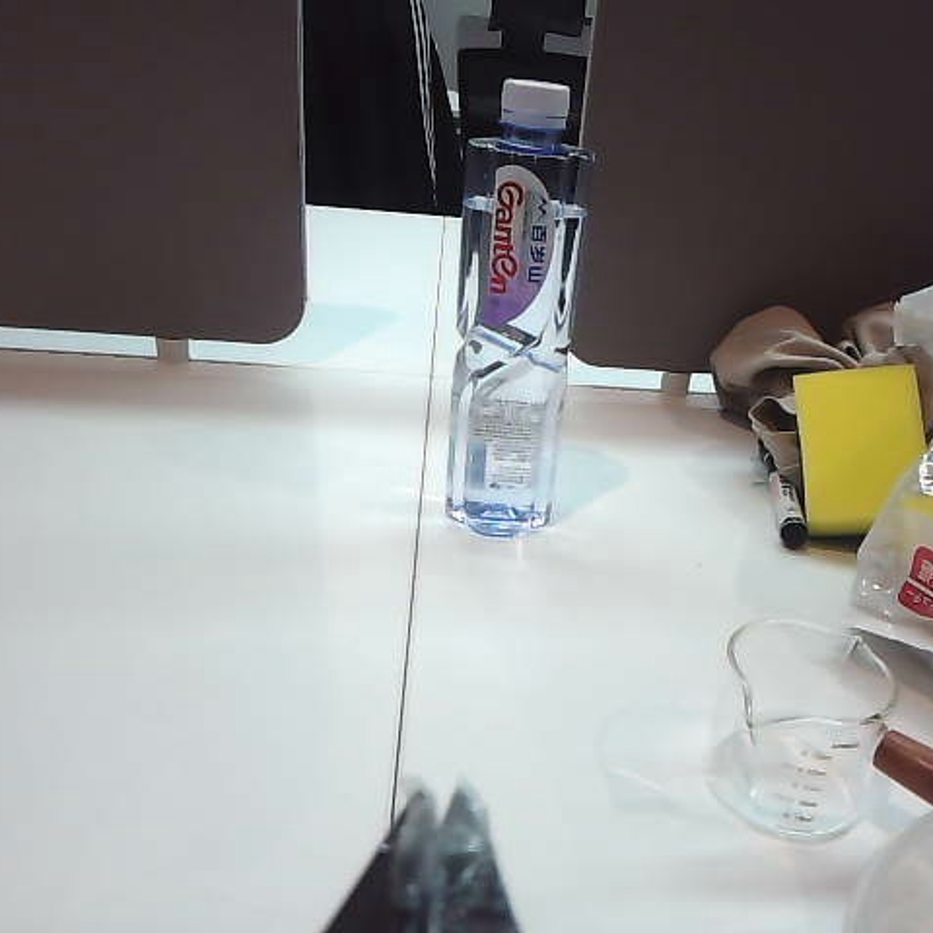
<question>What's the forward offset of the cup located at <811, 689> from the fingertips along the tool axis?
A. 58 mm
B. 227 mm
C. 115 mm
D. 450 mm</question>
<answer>B. 227 mm</answer>
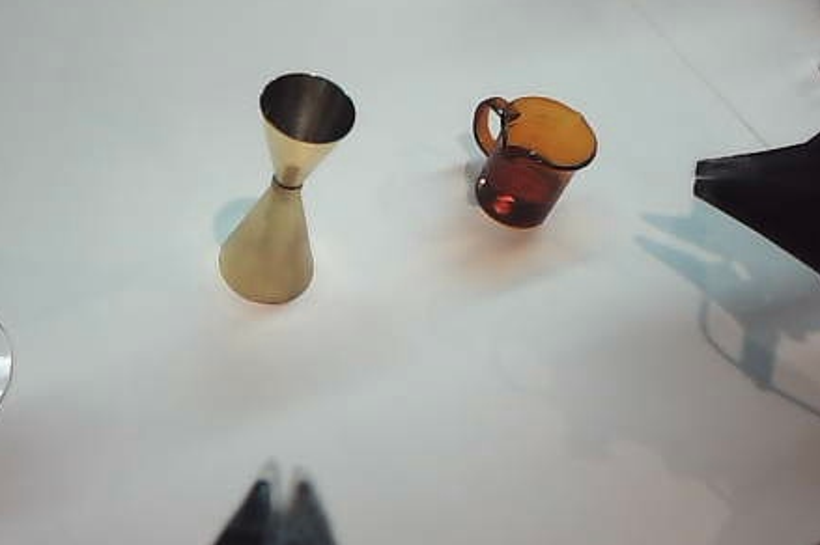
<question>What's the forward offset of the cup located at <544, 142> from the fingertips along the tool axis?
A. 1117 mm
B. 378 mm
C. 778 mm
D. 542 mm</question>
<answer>B. 378 mm</answer>
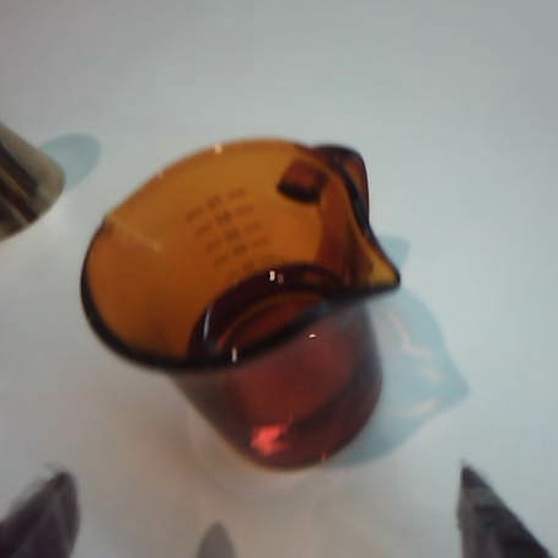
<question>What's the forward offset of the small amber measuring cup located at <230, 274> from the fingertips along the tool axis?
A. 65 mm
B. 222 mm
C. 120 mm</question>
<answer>A. 65 mm</answer>
